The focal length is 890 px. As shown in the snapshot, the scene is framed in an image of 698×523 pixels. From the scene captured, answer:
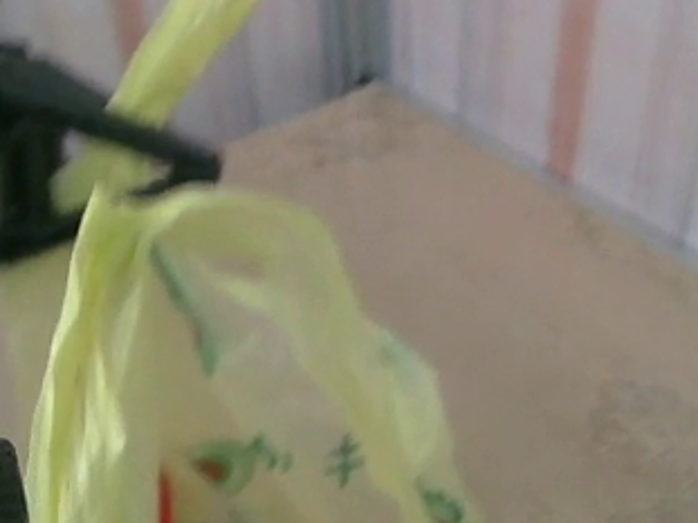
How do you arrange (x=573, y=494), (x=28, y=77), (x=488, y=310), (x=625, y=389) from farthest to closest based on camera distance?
(x=488, y=310) → (x=625, y=389) → (x=573, y=494) → (x=28, y=77)

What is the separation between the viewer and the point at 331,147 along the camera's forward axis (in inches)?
34.37

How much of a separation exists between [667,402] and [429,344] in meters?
0.170

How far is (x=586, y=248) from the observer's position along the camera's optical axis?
72.9cm

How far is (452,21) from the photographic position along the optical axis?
877 millimetres

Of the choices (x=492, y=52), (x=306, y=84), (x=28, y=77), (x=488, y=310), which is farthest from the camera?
(x=306, y=84)

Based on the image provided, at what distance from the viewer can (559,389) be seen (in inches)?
24.14

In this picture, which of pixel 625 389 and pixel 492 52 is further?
pixel 492 52

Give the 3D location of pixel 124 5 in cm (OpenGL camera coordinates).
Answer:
(-21.1, 24.2, -82.6)

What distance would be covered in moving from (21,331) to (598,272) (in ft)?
1.641

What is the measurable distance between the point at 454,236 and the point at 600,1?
0.232 m

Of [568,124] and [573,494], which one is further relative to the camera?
[568,124]

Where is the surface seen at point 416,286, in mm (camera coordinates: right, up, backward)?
(54, -19, -703)

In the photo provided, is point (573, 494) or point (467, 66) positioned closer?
point (573, 494)

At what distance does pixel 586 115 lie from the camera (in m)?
0.780

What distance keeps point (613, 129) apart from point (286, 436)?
0.507 meters

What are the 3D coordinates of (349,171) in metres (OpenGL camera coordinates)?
(0.001, 0.086, -0.835)

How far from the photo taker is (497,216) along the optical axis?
76.9cm

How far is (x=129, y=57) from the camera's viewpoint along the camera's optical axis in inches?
33.71

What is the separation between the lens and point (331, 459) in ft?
1.227

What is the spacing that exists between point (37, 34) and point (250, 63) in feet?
0.758

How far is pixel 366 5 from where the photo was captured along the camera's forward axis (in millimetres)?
960
